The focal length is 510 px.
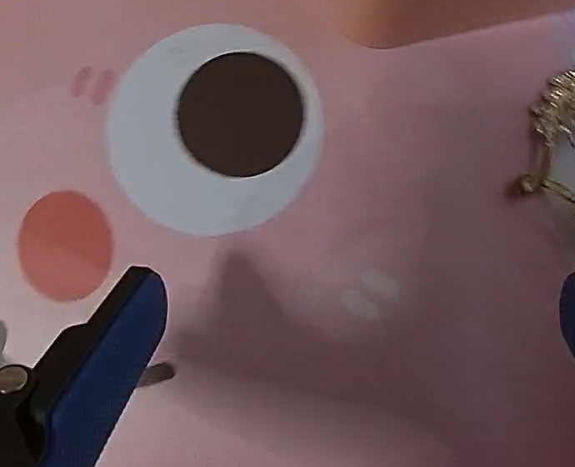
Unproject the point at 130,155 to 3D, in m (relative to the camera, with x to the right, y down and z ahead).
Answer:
(-0.050, -0.023, 0.155)

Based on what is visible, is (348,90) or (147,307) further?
(348,90)

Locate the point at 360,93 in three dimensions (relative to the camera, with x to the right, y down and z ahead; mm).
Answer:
(23, -45, 159)

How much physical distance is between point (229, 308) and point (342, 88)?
7.7 cm

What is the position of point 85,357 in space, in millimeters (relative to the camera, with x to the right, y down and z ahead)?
(-37, 24, 87)

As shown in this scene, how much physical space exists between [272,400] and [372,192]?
0.230ft

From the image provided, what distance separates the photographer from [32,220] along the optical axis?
5.99 inches

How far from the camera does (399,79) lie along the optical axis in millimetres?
160

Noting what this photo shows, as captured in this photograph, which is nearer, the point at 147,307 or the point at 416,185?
the point at 147,307

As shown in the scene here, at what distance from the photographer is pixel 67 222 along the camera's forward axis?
152 millimetres

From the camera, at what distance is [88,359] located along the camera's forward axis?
0.087 meters

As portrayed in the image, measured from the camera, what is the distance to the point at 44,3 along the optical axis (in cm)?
16.1

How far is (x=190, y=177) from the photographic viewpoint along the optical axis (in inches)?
6.09

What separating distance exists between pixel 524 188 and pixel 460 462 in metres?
0.092

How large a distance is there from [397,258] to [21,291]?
0.119 meters

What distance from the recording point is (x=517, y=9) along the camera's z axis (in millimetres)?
152

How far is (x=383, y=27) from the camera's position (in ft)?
0.479

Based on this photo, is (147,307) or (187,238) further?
(187,238)

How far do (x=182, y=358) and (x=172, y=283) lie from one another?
2.2 cm

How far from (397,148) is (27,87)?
0.420 ft

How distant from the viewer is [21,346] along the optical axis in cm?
14.7
